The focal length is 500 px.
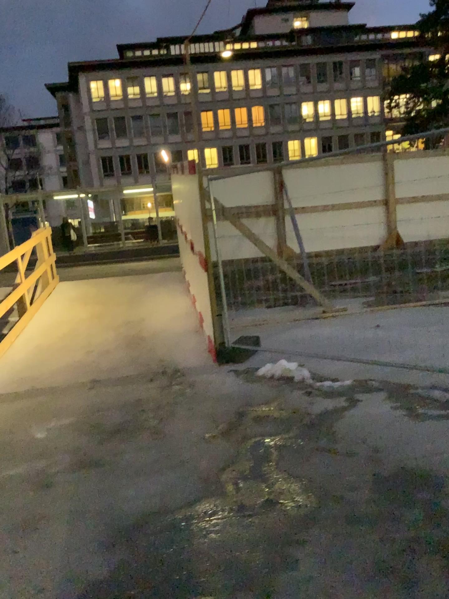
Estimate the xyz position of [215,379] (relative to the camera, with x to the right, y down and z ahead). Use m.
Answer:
(-0.08, 0.83, 4.75)

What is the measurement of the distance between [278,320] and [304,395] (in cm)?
103

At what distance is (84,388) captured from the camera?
485 centimetres

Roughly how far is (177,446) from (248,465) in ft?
1.94

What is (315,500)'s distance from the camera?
8.52 feet

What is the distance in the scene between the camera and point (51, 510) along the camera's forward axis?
9.05ft

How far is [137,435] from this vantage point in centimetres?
367

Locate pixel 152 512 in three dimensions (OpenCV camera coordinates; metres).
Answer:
(-0.38, 1.18, 2.66)

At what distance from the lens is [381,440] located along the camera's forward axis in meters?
3.19

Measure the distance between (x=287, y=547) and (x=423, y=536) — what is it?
61 centimetres

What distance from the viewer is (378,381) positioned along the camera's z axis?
423 centimetres

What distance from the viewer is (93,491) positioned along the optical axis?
2916 millimetres

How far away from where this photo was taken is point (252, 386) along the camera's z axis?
177 inches

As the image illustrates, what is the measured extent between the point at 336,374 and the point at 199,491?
6.84 ft

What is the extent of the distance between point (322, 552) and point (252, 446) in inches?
44.7

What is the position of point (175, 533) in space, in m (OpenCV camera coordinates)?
(-0.24, 1.19, 2.46)

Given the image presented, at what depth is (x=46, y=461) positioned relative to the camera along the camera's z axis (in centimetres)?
338
